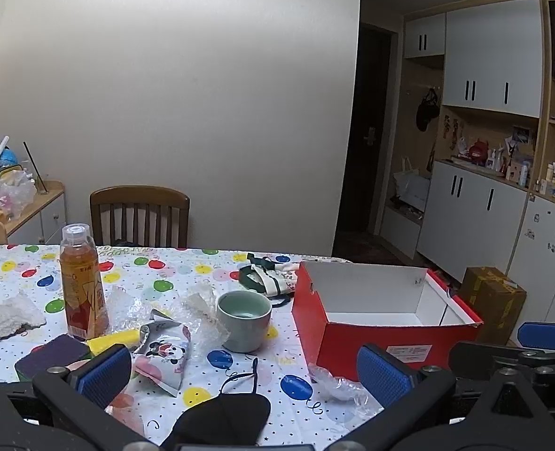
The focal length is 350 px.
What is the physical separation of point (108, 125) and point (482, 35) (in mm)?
2381

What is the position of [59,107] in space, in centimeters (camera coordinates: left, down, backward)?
(87.0, -51.2, -118.7)

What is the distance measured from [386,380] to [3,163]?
1.486 metres

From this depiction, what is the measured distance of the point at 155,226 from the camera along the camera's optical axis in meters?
1.413

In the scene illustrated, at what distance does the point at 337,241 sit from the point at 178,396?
2.830 m

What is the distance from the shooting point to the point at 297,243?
1645 millimetres

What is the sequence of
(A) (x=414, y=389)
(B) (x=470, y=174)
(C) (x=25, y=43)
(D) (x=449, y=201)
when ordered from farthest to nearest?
(D) (x=449, y=201) → (B) (x=470, y=174) → (C) (x=25, y=43) → (A) (x=414, y=389)

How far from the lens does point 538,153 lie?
63.14 inches

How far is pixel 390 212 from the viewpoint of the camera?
10.420 ft

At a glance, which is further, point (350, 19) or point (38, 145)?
point (350, 19)

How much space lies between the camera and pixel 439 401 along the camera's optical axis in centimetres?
7.3

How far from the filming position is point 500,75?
5.898 feet

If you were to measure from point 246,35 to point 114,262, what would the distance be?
42.01 inches

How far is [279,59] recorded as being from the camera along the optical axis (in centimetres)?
136.8

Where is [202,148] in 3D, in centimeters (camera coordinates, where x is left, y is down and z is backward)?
(30.3, -32.1, -140.5)

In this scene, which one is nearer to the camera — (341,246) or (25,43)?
(25,43)

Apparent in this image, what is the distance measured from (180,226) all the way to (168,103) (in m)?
0.506

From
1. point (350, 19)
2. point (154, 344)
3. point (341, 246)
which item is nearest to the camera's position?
point (154, 344)

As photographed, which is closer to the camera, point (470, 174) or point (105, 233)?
point (105, 233)

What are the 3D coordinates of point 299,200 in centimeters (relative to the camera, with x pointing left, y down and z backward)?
(-10.0, -11.2, -158.1)

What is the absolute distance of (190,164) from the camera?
4.637ft

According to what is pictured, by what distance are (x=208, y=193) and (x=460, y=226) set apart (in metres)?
1.769

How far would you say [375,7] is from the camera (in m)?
2.646
